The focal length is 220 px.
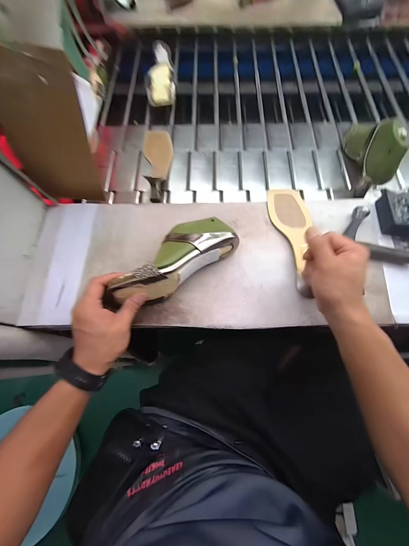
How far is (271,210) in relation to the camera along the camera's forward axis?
0.450 meters

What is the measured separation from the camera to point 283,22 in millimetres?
749

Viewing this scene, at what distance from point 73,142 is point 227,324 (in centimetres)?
39.0

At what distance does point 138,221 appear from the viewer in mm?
456

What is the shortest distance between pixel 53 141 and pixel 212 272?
327 millimetres

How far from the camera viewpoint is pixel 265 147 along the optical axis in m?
0.590

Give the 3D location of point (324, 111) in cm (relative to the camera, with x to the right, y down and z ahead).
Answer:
(34.4, -46.1, 64.5)

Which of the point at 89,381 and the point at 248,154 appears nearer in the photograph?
the point at 89,381

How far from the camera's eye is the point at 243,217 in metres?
0.448

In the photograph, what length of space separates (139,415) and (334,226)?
20.42 inches

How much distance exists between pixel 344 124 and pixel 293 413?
2.409 feet

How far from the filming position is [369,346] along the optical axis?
28.3 centimetres

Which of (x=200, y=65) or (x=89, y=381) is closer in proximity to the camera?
(x=89, y=381)

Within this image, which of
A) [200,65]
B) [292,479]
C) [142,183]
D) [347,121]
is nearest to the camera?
[292,479]

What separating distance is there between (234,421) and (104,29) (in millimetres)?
1141

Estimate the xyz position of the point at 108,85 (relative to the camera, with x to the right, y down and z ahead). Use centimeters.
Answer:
(-28.7, -56.2, 67.4)

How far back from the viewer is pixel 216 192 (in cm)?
54.0

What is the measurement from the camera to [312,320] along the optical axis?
381 mm

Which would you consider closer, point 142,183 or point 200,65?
point 142,183

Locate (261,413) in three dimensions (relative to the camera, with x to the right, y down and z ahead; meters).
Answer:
(0.111, 0.272, 0.436)

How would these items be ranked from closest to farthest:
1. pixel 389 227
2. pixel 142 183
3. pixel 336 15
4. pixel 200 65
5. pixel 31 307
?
1. pixel 31 307
2. pixel 389 227
3. pixel 142 183
4. pixel 336 15
5. pixel 200 65

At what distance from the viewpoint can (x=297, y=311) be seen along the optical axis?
1.256 ft

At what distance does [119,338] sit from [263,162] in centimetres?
52.4
